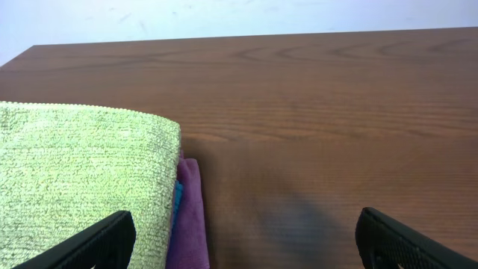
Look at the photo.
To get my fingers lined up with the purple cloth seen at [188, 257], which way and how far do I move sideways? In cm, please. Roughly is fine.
With respect to the gripper tips, the lateral displacement of the purple cloth seen at [188, 257] is 4 cm to the left.
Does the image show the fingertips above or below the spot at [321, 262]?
In the image, the fingertips are above the spot at [321, 262].
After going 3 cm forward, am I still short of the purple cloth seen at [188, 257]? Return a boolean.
True
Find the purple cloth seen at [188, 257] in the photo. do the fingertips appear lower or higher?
The fingertips are higher in the photo.
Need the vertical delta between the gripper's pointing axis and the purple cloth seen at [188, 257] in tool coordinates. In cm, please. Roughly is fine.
In the gripper frame, the vertical correction needed to align with the purple cloth seen at [188, 257] is 11 cm down.
